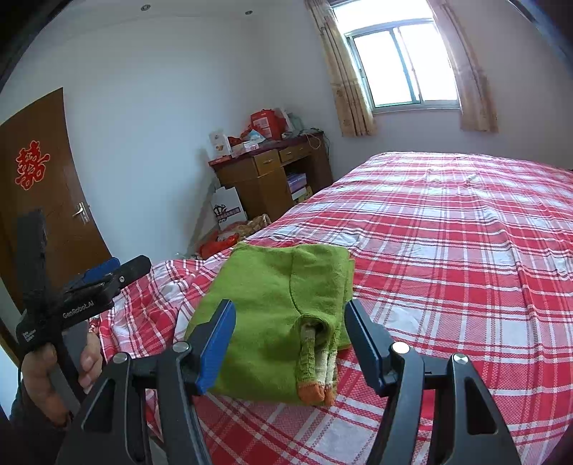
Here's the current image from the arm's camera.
At which pixel can you see the garment, and how far away, in mm?
(272, 308), 278 mm
Less than 3400 mm between the lens and the point at (157, 261)?
yes
Report the depth value at the orange cuff. A rough figure will do.
Estimated at 163 mm.
